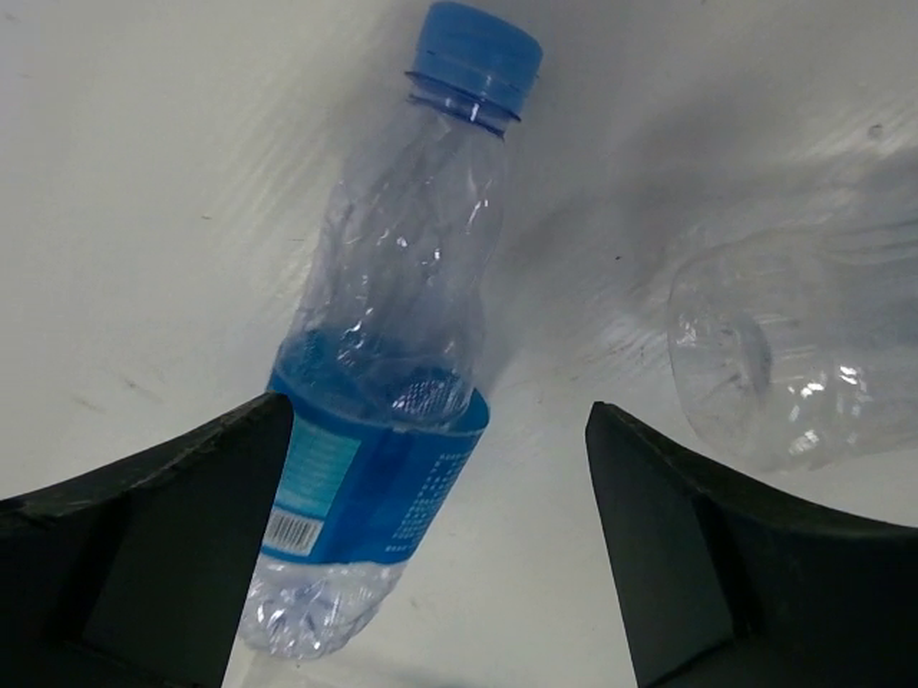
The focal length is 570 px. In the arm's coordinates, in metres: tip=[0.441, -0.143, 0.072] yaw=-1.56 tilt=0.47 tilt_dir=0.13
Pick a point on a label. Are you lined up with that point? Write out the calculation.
Label: at (365, 486)
Spot straight below the gripper: (445, 367)
Gap right in the image ≈ -0.023 m
Gap up in the image ≈ -0.032 m
Image right, in the arm's axes = (cos(yaw), sin(yaw)) = (cos(-1.56), sin(-1.56)) = (0.011, -1.000)
Image up, in the arm's axes = (-sin(yaw), cos(yaw)) = (1.000, 0.011)
Move = gap right * image right + gap up * image up = -0.023 * (0.011, -1.000) + (-0.032) * (1.000, 0.011) = (-0.032, 0.023) m
Goal = tip + move = (0.441, -0.143) + (-0.032, 0.023) = (0.409, -0.120) m
Length of the move = sqrt((-0.032)^2 + 0.023^2) = 0.039 m
Lined up (within 0.02 m)? 0.039 >= 0.02, so no
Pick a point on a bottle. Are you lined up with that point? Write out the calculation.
Bottle: at (795, 321)
Spot straight below the gripper: (445, 367)
Gap right in the image ≈ 0.119 m
Gap up in the image ≈ 0.006 m
Image right, in the arm's axes = (cos(yaw), sin(yaw)) = (cos(-1.56), sin(-1.56)) = (0.011, -1.000)
Image up, in the arm's axes = (-sin(yaw), cos(yaw)) = (1.000, 0.011)
Move = gap right * image right + gap up * image up = 0.119 * (0.011, -1.000) + 0.006 * (1.000, 0.011) = (0.007, -0.119) m
Goal = tip + move = (0.441, -0.143) + (0.007, -0.119) = (0.448, -0.262) m
Length of the move = sqrt(0.007^2 + (-0.119)^2) = 0.119 m
Lined up (within 0.02 m)? 0.119 >= 0.02, so no
